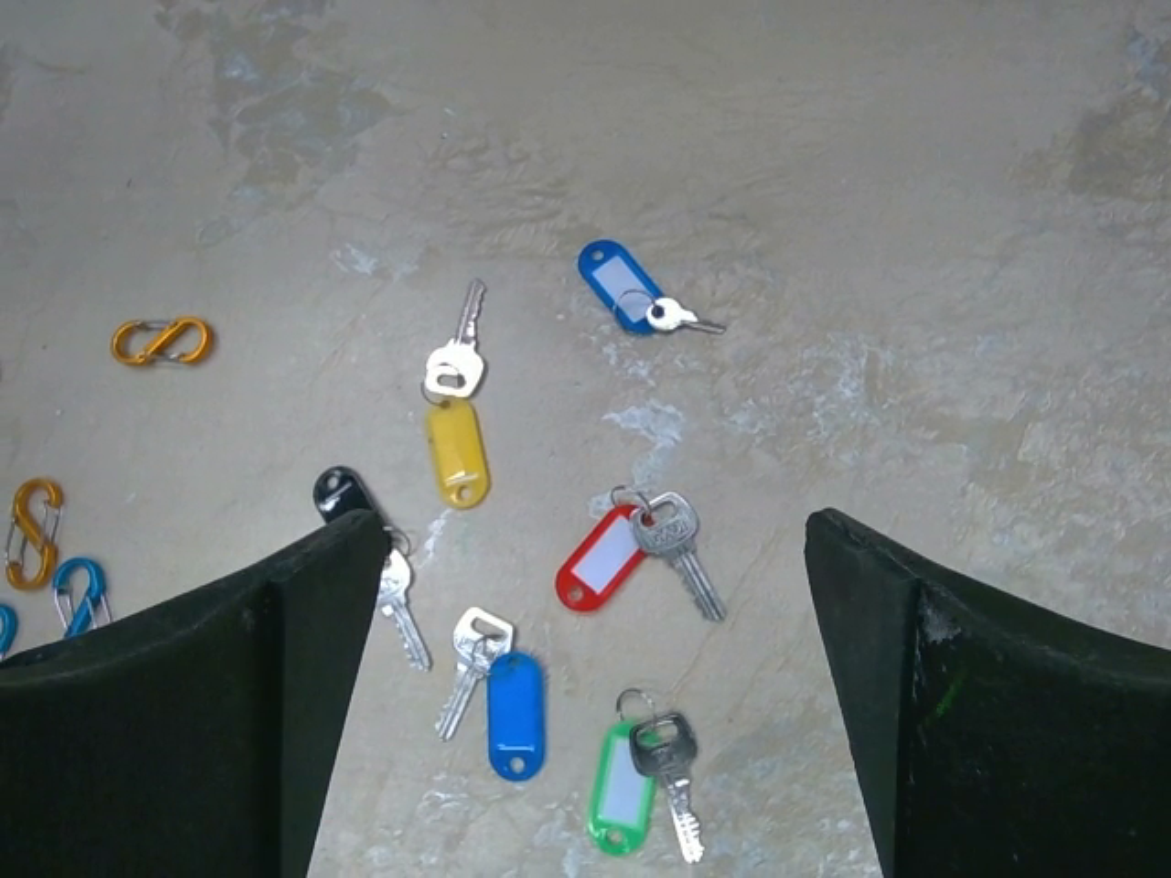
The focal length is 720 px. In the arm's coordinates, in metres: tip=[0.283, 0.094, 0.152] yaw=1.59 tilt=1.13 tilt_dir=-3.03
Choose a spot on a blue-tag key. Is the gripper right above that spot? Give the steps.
Blue-tag key: pixel (515, 677)
Going straight down, the gripper lands at: (660, 568)
Offset right in the picture: about -0.058 m
Offset up in the picture: about -0.042 m
Picture right, in the arm's axes = (cos(yaw), sin(yaw)) = (cos(1.59), sin(1.59)) = (-0.019, 1.000)
Picture up, in the arm's axes = (-sin(yaw), cos(yaw)) = (-1.000, -0.019)
Move = offset right * picture right + offset up * picture up = -0.058 * (-0.019, 1.000) + (-0.042) * (-1.000, -0.019) = (0.043, -0.057) m
Goal = tip + move = (0.283, 0.094) + (0.043, -0.057) = (0.326, 0.037) m
Distance to move = sqrt(0.043^2 + (-0.057)^2) = 0.071 m
Lined up (within 0.02 m)? 0.071 >= 0.02, so no
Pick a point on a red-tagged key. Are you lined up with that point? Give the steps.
Red-tagged key: pixel (608, 556)
Going straight down, the gripper lands at: (660, 568)
Offset right in the picture: about -0.021 m
Offset up in the picture: about 0.004 m
Picture right, in the arm's axes = (cos(yaw), sin(yaw)) = (cos(1.59), sin(1.59)) = (-0.019, 1.000)
Picture up, in the arm's axes = (-sin(yaw), cos(yaw)) = (-1.000, -0.019)
Move = offset right * picture right + offset up * picture up = -0.021 * (-0.019, 1.000) + 0.004 * (-1.000, -0.019) = (-0.004, -0.021) m
Goal = tip + move = (0.283, 0.094) + (-0.004, -0.021) = (0.279, 0.073) m
Distance to move = sqrt((-0.004)^2 + (-0.021)^2) = 0.021 m
Lined up (within 0.02 m)? 0.021 >= 0.02, so no
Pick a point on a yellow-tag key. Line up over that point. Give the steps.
Yellow-tag key: pixel (452, 425)
Going straight down, the gripper lands at: (660, 568)
Offset right in the picture: about -0.087 m
Offset up in the picture: about 0.061 m
Picture right, in the arm's axes = (cos(yaw), sin(yaw)) = (cos(1.59), sin(1.59)) = (-0.019, 1.000)
Picture up, in the arm's axes = (-sin(yaw), cos(yaw)) = (-1.000, -0.019)
Move = offset right * picture right + offset up * picture up = -0.087 * (-0.019, 1.000) + 0.061 * (-1.000, -0.019) = (-0.059, -0.088) m
Goal = tip + move = (0.283, 0.094) + (-0.059, -0.088) = (0.224, 0.006) m
Distance to move = sqrt((-0.059)^2 + (-0.088)^2) = 0.106 m
Lined up already (within 0.02 m)? 0.106 >= 0.02, so no
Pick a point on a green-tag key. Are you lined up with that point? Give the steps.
Green-tag key: pixel (624, 794)
Going straight down, the gripper lands at: (660, 568)
Offset right in the picture: about -0.016 m
Offset up in the picture: about -0.084 m
Picture right, in the arm's axes = (cos(yaw), sin(yaw)) = (cos(1.59), sin(1.59)) = (-0.019, 1.000)
Picture up, in the arm's axes = (-sin(yaw), cos(yaw)) = (-1.000, -0.019)
Move = offset right * picture right + offset up * picture up = -0.016 * (-0.019, 1.000) + (-0.084) * (-1.000, -0.019) = (0.084, -0.014) m
Goal = tip + move = (0.283, 0.094) + (0.084, -0.014) = (0.367, 0.080) m
Distance to move = sqrt(0.084^2 + (-0.014)^2) = 0.085 m
Lined up (within 0.02 m)? 0.085 >= 0.02, so no
